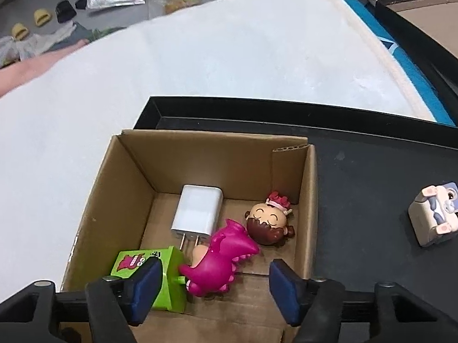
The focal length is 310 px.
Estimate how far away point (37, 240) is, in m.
0.334
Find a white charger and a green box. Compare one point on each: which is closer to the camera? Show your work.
White charger: pixel (198, 214), depth ≈ 27.5 cm
Green box: pixel (174, 278), depth ≈ 23.3 cm
Compare the depths: 23.3 < 27.5
Closer to the camera: green box
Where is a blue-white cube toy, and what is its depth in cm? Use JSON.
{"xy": [438, 217], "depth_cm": 21.5}
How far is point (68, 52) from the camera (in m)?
0.571
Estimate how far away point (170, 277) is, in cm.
22.9
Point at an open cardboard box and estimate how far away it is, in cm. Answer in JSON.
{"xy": [139, 181], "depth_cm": 28.0}
